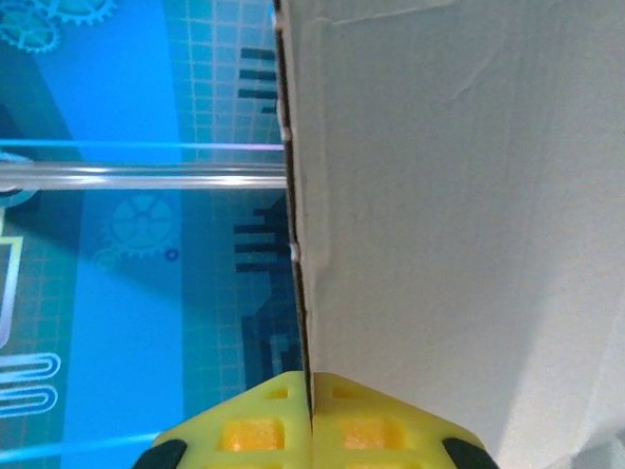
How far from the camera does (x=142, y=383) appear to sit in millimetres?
714

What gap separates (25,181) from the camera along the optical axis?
0.786 meters

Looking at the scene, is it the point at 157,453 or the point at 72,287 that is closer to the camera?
the point at 157,453

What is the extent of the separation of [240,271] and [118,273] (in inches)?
9.12

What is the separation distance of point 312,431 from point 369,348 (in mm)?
51

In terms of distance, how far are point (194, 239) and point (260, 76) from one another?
351 millimetres

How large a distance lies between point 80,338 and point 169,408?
201 mm

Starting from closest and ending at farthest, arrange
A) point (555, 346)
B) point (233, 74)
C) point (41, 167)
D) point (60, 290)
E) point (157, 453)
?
point (157, 453) < point (555, 346) < point (233, 74) < point (60, 290) < point (41, 167)

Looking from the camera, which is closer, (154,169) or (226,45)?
(226,45)

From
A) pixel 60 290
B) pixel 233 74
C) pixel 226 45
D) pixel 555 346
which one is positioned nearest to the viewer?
pixel 555 346

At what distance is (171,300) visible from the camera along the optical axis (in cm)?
78.1

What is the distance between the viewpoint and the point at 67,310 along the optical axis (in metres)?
0.734

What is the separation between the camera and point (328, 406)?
0.073 metres

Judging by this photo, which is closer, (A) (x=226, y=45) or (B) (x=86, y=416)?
(A) (x=226, y=45)

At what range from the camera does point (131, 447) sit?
0.672 metres

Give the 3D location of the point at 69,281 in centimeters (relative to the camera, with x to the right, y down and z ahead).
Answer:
(-45.2, 8.8, 75.3)

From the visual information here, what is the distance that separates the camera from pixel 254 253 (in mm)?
854

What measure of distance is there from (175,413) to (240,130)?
1.736ft

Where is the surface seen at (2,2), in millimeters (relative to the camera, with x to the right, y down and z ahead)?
(-386, -289, 510)

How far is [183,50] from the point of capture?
61.0cm

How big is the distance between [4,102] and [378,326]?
0.784m

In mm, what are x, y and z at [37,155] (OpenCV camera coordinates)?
(-526, -151, 777)

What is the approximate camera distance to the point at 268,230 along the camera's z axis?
34.71 inches
